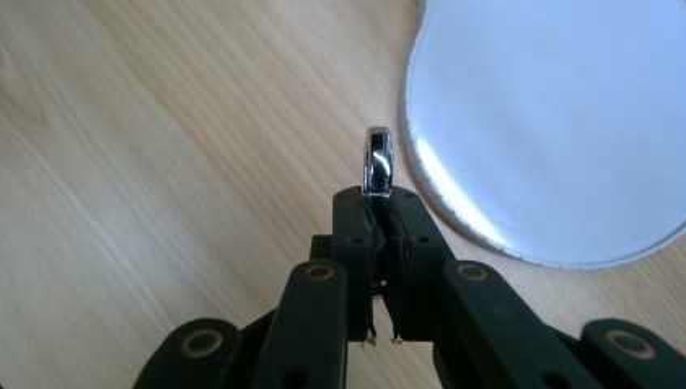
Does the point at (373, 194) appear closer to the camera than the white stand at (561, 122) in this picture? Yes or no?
Yes
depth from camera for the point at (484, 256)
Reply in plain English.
Approximately 7.3 inches.
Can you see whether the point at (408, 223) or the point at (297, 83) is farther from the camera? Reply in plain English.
the point at (297, 83)
